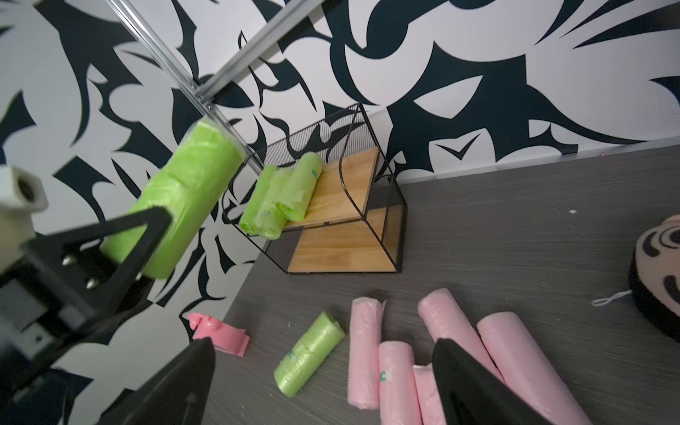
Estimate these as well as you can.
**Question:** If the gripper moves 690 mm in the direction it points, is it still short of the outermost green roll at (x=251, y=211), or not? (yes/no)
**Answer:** No.

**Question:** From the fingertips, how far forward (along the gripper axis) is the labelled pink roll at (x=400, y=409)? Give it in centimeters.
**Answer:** 9.8

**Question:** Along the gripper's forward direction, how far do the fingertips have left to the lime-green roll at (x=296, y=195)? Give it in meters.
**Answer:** 0.318

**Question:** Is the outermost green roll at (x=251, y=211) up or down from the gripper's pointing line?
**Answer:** down

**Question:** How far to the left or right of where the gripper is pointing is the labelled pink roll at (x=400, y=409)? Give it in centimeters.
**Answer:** 8.8 right

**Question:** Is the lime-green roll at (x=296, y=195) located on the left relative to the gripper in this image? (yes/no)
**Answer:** Yes.

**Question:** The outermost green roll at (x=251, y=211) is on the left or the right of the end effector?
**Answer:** left

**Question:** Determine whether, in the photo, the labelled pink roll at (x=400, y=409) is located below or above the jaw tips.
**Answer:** Below.

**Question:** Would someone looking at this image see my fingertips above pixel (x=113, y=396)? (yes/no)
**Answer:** Yes.

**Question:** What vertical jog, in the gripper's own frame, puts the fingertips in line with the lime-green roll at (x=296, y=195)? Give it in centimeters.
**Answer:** 6.8 down

